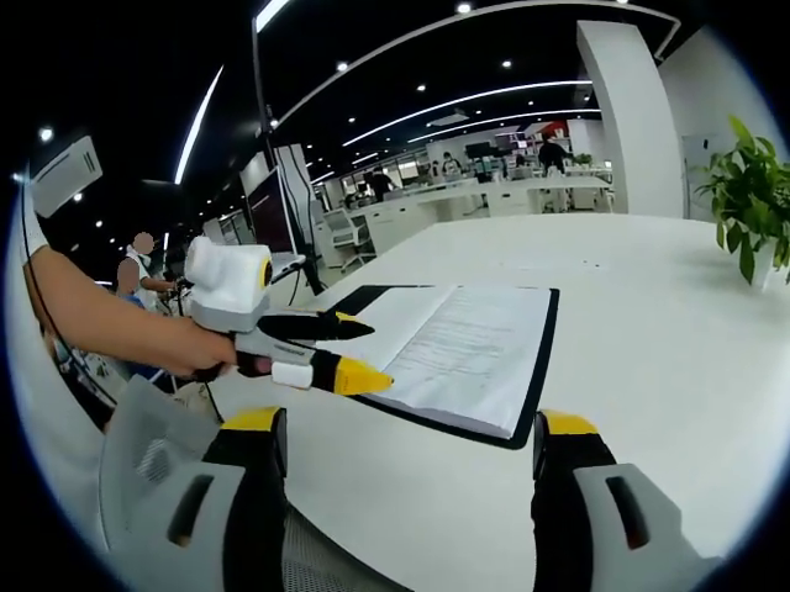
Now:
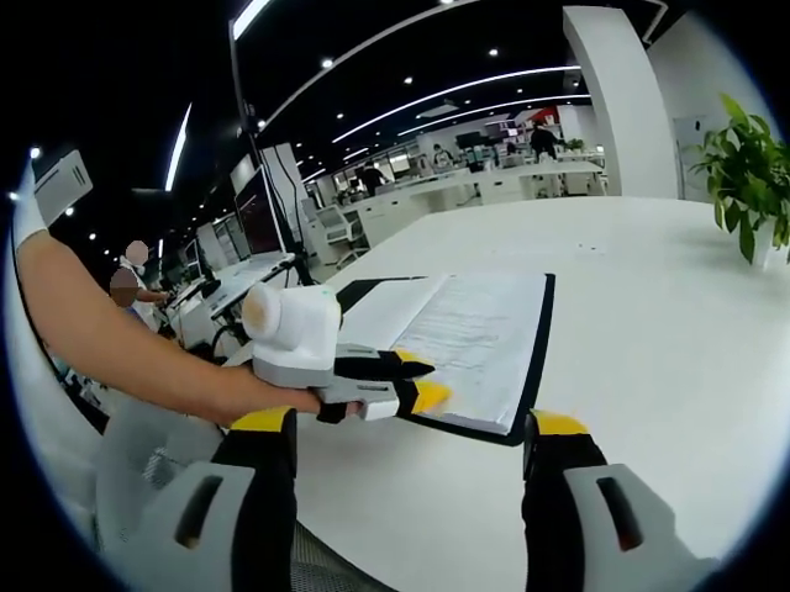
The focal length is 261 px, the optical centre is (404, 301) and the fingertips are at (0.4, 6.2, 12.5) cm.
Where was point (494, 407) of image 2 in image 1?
[498, 412]
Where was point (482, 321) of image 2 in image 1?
[488, 331]
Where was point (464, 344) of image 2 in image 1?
[470, 352]
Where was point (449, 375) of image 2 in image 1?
[455, 380]
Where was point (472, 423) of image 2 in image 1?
[477, 427]
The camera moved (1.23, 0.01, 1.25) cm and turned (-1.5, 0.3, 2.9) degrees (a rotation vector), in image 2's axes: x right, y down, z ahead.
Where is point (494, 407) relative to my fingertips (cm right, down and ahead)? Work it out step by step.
Match in image 1: (498, 412)
Lens distortion: too large to triangulate
Depth ≈ 21.5 cm
Right of the camera ≈ 8.2 cm
Down from the camera ≈ 9.7 cm
From the fingertips = (right, down, depth) − fingertips = (8.2, 9.7, 21.5) − (0.4, 6.2, 12.5) = (7.8, 3.5, 9.0) cm
Is that point where the fingertips would close? no
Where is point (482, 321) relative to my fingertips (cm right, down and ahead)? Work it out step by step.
Match in image 1: (488, 331)
Lens distortion: small
Without the rotation = (488, 331) rotated by (1.5, -0.3, -2.9) degrees = (488, 320)
Disparity in x = 488 − 482 = 6 px, too small to triangulate
Depth ≈ 34.2 cm
Right of the camera ≈ 10.4 cm
Down from the camera ≈ 2.6 cm
From the fingertips = (right, down, depth) − fingertips = (10.4, 2.6, 34.2) − (0.4, 6.2, 12.5) = (10.0, -3.6, 21.7) cm
Is that point where the fingertips would close? no
